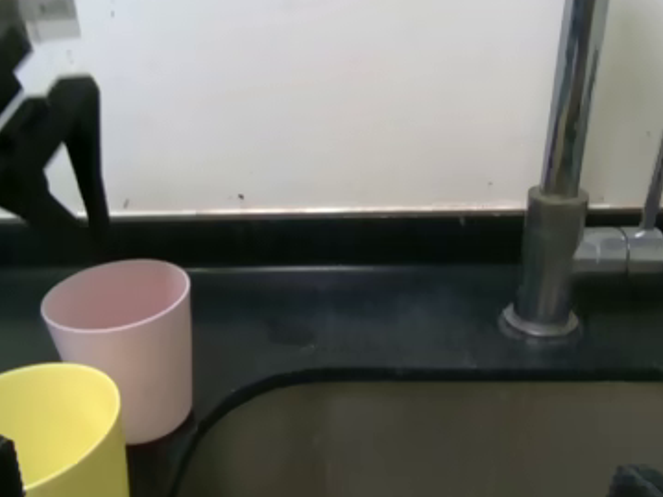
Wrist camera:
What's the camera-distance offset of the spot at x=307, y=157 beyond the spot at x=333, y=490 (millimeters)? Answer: It's 80 mm farther away.
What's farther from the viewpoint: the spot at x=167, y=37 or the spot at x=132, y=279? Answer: The spot at x=167, y=37 lies farther out.
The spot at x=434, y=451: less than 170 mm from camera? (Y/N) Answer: N.
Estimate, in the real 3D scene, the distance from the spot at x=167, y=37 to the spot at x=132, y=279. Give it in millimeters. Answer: ~210 mm
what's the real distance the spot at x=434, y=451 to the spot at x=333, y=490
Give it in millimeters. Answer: Approximately 76 mm.
